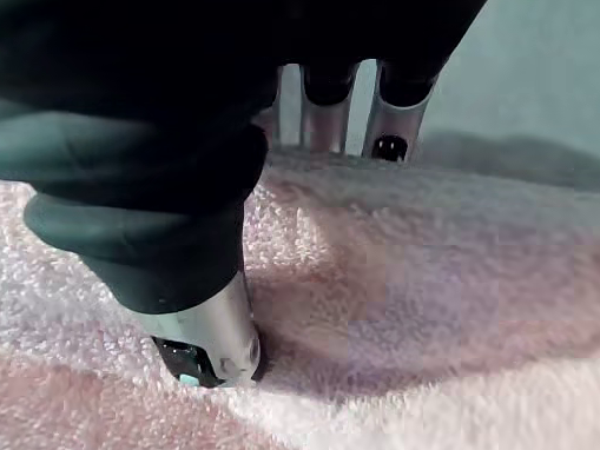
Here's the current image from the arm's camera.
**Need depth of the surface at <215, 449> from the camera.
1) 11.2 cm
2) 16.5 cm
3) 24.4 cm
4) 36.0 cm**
1)

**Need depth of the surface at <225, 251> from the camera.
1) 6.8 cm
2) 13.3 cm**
1)

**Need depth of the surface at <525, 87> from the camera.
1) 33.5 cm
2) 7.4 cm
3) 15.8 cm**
3)

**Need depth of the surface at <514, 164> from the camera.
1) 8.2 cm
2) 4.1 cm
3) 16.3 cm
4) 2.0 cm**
3)

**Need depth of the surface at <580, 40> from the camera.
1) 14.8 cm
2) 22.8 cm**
1)

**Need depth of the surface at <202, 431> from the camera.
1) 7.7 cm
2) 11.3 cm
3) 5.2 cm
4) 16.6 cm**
2)

